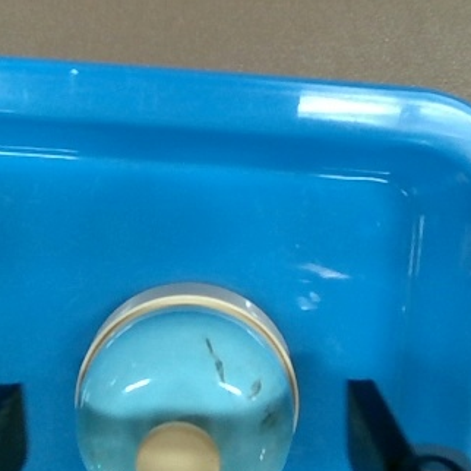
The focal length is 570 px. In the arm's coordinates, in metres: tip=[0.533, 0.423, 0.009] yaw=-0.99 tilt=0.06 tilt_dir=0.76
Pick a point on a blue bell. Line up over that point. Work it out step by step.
Blue bell: pixel (189, 400)
Spot straight below the gripper: (185, 394)
Offset right in the picture ~ 0.003 m
Offset up in the picture ~ 0.010 m
Picture right, in the arm's axes = (cos(yaw), sin(yaw)) = (cos(-0.99), sin(-0.99)) = (0.549, -0.836)
Picture up, in the arm's axes = (-sin(yaw), cos(yaw)) = (0.836, 0.549)
Move = offset right * picture right + offset up * picture up = 0.003 * (0.549, -0.836) + 0.010 * (0.836, 0.549) = (0.010, 0.003) m
Goal = tip + move = (0.533, 0.423) + (0.010, 0.003) = (0.543, 0.426) m
Length of the move = sqrt(0.010**2 + 0.003**2) = 0.010 m
Lined up to begin with (within 0.02 m)? 0.010 < 0.02, so yes
